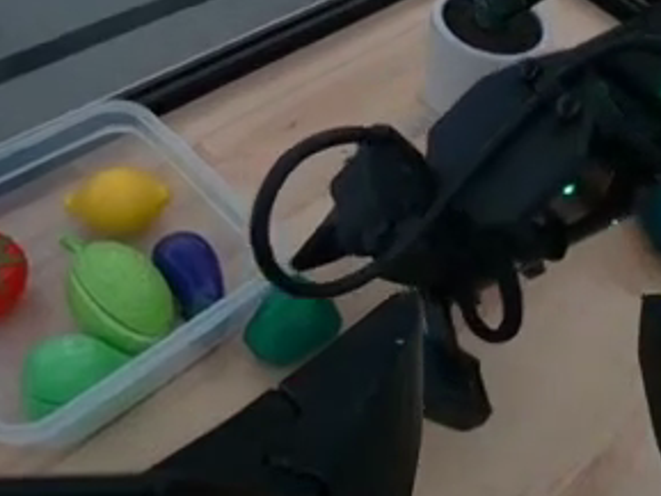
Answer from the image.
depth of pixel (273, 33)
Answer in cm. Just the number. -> 62.8
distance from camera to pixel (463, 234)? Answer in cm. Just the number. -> 34.6
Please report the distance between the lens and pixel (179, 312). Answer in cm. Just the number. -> 47.1
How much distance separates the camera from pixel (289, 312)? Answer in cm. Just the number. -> 44.2
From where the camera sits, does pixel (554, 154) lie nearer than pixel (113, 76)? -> yep
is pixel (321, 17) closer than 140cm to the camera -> yep
